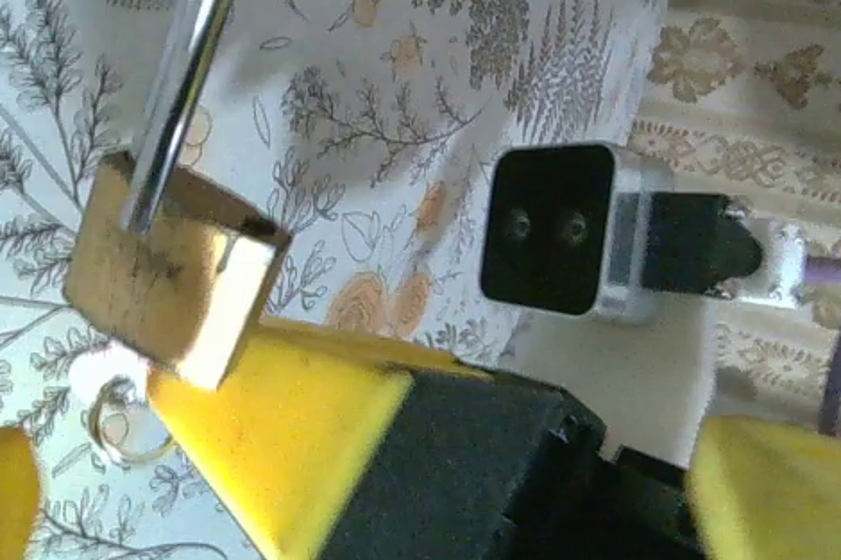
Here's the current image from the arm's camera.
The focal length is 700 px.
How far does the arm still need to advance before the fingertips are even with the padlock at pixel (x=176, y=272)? 20mm.
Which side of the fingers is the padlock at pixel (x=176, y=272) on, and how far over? 28mm left.
